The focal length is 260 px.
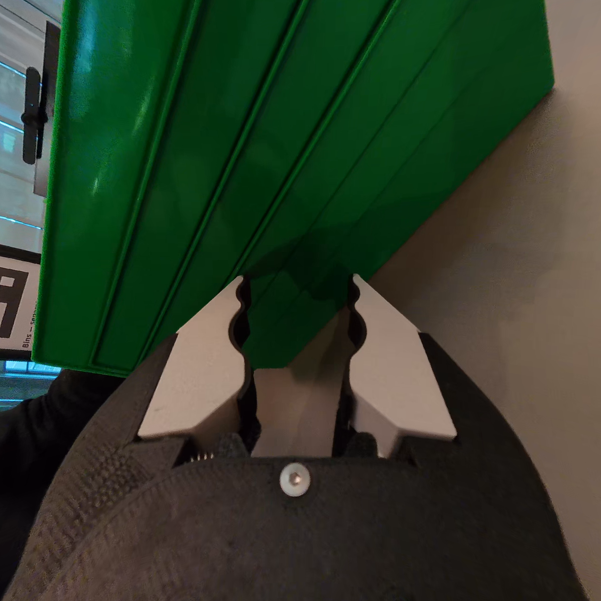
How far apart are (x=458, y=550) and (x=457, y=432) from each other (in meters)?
0.025

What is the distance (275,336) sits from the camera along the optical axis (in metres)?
0.207

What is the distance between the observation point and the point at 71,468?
0.176ft

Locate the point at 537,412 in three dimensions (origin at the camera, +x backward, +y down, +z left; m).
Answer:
(-0.110, 0.047, -0.100)

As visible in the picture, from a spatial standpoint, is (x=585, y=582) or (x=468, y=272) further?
(x=468, y=272)

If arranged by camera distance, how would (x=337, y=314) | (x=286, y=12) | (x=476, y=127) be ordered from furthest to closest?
(x=337, y=314), (x=476, y=127), (x=286, y=12)

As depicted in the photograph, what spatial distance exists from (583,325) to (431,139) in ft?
0.345

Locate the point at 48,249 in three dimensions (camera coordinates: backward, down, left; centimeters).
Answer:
(-11.1, -2.2, 10.9)

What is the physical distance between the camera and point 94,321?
0.141m

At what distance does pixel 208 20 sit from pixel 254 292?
0.385 ft

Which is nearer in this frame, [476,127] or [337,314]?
[476,127]

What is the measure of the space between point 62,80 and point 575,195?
202mm

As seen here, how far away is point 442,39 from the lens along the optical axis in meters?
0.100

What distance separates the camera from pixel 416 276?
171 mm

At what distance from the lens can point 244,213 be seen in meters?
0.124

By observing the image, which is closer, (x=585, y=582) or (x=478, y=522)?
(x=478, y=522)

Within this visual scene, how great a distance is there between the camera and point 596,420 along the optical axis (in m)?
0.097

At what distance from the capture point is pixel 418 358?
0.082 metres

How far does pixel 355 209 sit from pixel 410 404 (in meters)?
0.109

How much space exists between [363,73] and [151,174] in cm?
9.1

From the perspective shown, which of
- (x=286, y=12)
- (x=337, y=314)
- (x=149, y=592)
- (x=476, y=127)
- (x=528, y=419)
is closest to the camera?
(x=149, y=592)

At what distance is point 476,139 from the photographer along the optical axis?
137 mm

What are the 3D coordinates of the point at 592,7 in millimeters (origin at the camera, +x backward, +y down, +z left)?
(-130, -146, -145)
